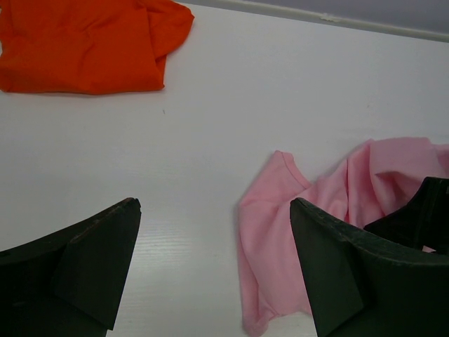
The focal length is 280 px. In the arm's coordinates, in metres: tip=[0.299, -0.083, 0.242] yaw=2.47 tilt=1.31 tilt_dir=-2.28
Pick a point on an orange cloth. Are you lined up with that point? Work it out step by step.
Orange cloth: pixel (95, 47)
Where the gripper would land if it went straight down: (193, 256)
Gap right in the image: about -0.164 m
Gap up in the image: about 0.298 m
Image right, in the arm's axes = (cos(yaw), sin(yaw)) = (cos(2.47), sin(2.47)) = (-0.783, 0.622)
Image up, in the arm's axes = (-sin(yaw), cos(yaw)) = (-0.622, -0.783)
Move = gap right * image right + gap up * image up = -0.164 * (-0.783, 0.622) + 0.298 * (-0.622, -0.783) = (-0.057, -0.335) m
New position = tip + move = (0.299, -0.083) + (-0.057, -0.335) = (0.242, -0.418) m
Length of the move = sqrt((-0.057)^2 + (-0.335)^2) = 0.340 m
Lined up (within 0.02 m)? 0.340 >= 0.02, so no
